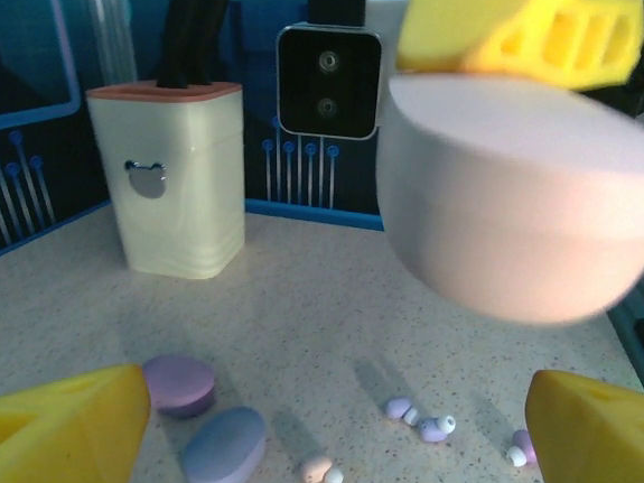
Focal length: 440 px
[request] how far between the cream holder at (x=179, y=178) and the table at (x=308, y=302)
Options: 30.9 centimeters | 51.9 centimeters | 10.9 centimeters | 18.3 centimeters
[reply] 18.3 centimeters
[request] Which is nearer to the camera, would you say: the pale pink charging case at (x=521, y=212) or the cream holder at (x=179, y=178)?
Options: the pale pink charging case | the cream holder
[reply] the pale pink charging case
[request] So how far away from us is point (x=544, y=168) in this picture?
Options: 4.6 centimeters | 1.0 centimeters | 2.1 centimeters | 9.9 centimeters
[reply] 4.6 centimeters
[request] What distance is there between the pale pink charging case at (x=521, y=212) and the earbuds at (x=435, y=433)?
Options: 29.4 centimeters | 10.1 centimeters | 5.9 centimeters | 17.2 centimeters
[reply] 29.4 centimeters
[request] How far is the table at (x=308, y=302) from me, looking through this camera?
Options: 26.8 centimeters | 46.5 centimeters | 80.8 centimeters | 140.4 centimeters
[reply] 46.5 centimeters
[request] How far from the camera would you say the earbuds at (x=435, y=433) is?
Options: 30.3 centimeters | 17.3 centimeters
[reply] 30.3 centimeters
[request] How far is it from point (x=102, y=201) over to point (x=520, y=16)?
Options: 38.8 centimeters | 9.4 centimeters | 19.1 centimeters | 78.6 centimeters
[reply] 78.6 centimeters
